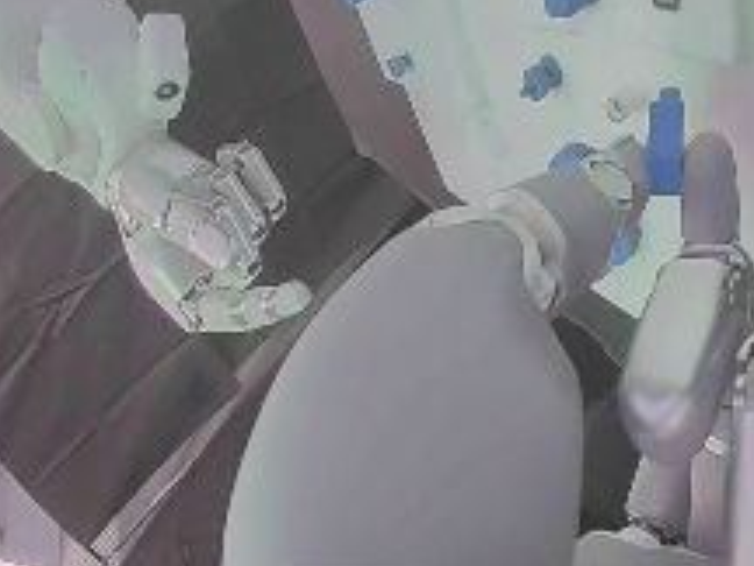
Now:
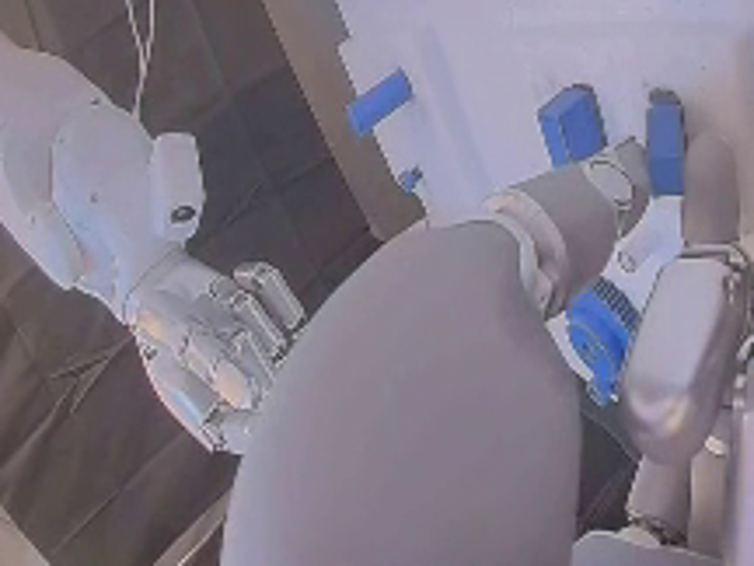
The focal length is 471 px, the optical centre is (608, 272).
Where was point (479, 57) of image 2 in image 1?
out of view
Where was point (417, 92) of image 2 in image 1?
out of view
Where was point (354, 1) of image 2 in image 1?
out of view
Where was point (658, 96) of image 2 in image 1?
out of view
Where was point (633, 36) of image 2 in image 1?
out of view
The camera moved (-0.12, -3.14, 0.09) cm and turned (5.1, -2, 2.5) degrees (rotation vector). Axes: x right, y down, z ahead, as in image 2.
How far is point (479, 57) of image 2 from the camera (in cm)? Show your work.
Match in image 1: out of view, so can't triangulate
Estimated depth ≈ 20.4 cm
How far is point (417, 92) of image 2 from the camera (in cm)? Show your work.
Match in image 1: out of view, so can't triangulate
Estimated depth ≈ 24.9 cm
